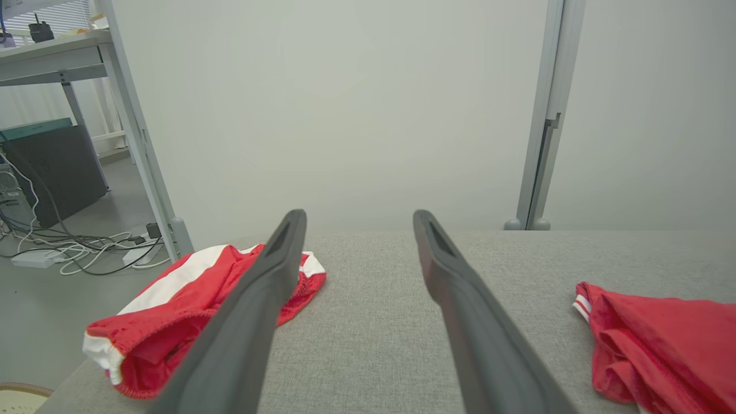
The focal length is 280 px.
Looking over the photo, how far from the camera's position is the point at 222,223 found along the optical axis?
0.852 m

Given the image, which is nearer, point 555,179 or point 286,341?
point 286,341

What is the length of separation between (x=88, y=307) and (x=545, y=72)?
4.995 ft

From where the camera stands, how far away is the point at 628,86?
57.1 centimetres

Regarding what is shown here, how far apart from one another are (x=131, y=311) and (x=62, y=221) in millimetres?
1955

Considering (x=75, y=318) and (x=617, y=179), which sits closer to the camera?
(x=617, y=179)

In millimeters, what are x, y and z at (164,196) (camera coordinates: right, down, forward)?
(-628, -8, 850)

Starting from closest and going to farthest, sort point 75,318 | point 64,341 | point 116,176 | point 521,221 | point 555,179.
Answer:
point 555,179
point 521,221
point 64,341
point 75,318
point 116,176

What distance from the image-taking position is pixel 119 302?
0.926 meters

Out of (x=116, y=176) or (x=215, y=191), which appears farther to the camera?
(x=116, y=176)

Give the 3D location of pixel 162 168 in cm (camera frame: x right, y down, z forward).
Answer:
(-59.9, -9.0, 80.2)

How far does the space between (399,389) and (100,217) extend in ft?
6.527

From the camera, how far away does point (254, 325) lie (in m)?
0.065

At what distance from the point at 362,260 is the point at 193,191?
2.218 ft

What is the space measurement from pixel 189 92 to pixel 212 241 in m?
0.446

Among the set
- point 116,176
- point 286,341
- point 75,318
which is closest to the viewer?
point 286,341

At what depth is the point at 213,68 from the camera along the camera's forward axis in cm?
66.6

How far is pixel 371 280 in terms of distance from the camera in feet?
1.117

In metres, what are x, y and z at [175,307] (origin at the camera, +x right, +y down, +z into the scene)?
(-0.182, 0.102, 0.260)

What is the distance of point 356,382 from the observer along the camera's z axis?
8.81 inches

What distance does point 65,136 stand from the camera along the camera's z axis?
146.6cm

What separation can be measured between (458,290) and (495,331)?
13 mm

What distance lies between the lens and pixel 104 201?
5.659ft
